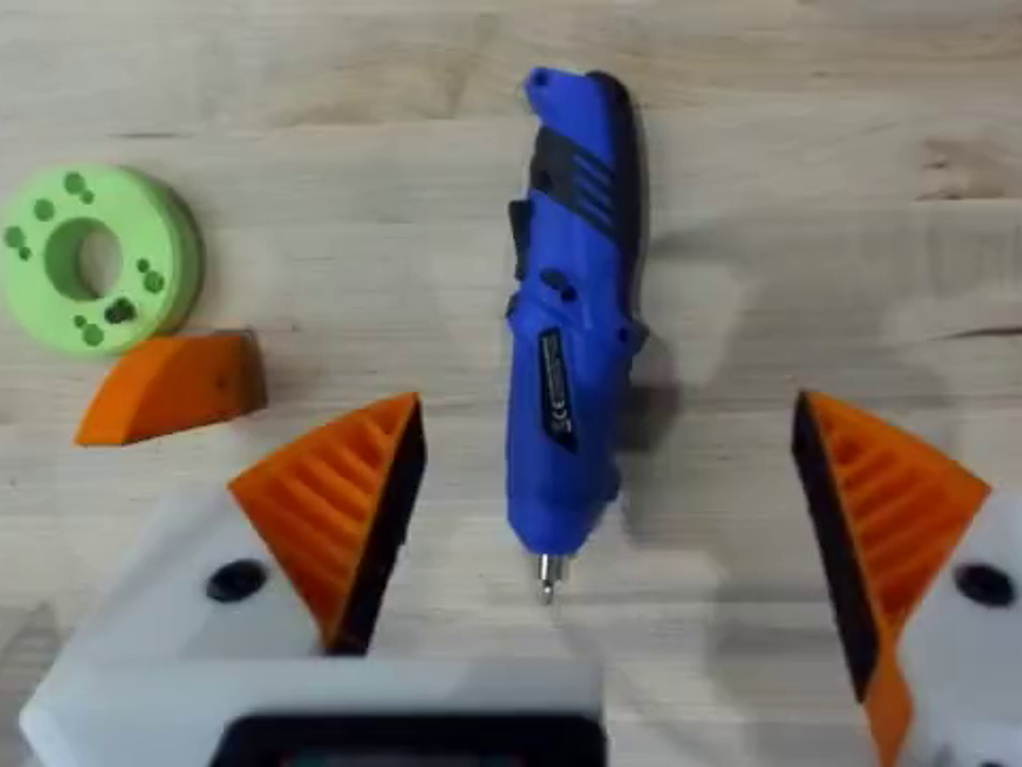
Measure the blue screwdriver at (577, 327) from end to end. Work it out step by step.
Real size: about 19.6 cm
Edge pixels: (577, 75), (577, 550)
Apparent size = 550 - 75 = 475 px
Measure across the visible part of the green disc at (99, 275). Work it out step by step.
Real size: about 8.4 cm
Edge pixels: (99, 167), (99, 352)
Apparent size = 352 - 167 = 185 px
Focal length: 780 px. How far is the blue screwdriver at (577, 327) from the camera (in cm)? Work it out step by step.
Depth = focal length * real size / apparent size = 780 * 19.6 / 475 = 32.2 cm
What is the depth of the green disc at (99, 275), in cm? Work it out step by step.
Depth = focal length * real size / apparent size = 780 * 8.4 / 185 = 35.4 cm
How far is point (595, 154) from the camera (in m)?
0.316
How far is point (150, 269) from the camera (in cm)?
35.2
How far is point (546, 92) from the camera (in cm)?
31.9
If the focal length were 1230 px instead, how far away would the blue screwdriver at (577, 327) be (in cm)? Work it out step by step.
Depth = focal length * real size / apparent size = 1230 * 19.6 / 475 = 50.8 cm
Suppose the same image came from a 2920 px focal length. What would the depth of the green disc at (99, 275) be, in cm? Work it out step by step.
Depth = focal length * real size / apparent size = 2920 * 8.4 / 185 = 132.6 cm
